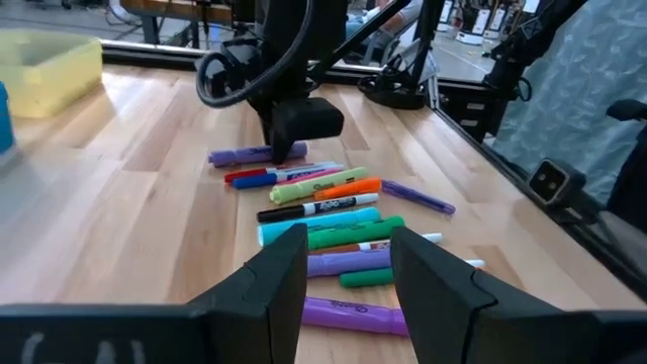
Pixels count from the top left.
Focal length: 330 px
If a sensor reports each object's distance from the lens in meters, which reading would be higher, the orange marker at 365,186 or the purple marker at 327,312?
The orange marker.

Suppose the wrist-camera picture is spun 180 degrees. Of the purple marker at 327,312 or the yellow-green marker at 284,193, which ends up closer to the image's bottom?
The yellow-green marker.

For the yellow-green marker at 284,193 and the purple marker at 327,312 to be equally far from the camera by moving only the yellow-green marker at 284,193, should the yellow-green marker at 284,193 go away from the camera or toward the camera?
Toward the camera.

